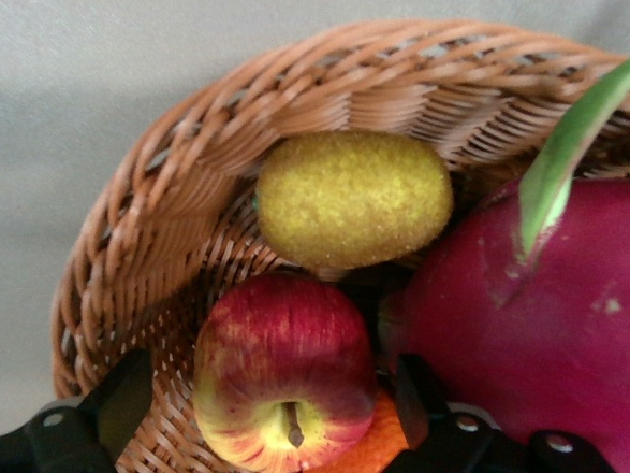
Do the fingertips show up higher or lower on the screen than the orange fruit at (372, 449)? Higher
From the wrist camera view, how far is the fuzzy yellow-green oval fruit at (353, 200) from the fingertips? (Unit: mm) Approximately 85mm
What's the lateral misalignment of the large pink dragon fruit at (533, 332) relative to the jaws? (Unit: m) Right 0.069m
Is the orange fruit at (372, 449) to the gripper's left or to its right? Right
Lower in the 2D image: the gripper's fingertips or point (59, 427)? Point (59, 427)
